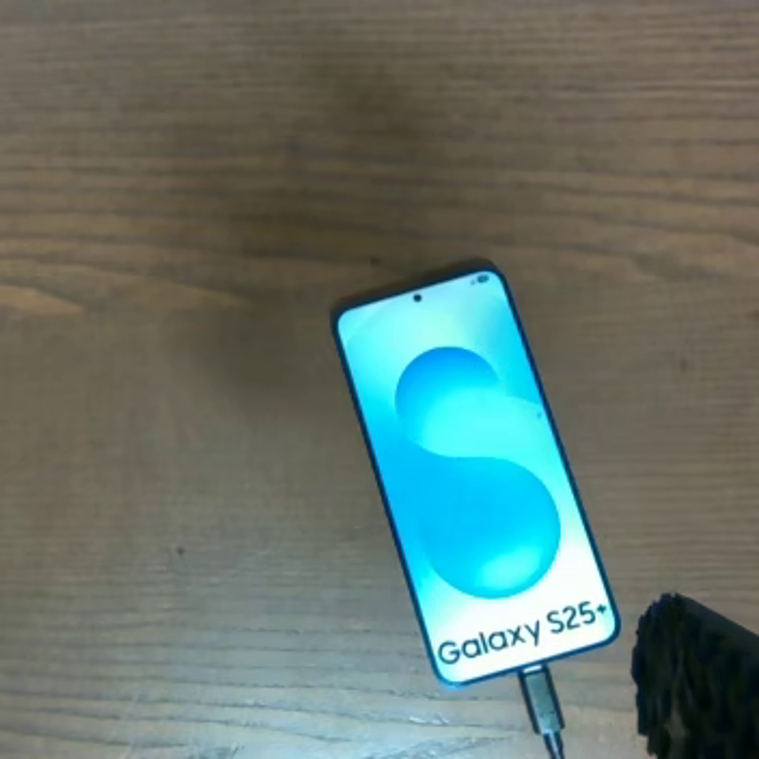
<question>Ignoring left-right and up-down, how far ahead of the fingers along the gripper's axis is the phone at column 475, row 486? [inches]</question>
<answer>About 6.5 inches</answer>
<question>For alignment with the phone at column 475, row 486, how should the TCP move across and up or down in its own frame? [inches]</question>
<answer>Right by 2.7 inches, down by 3.4 inches</answer>
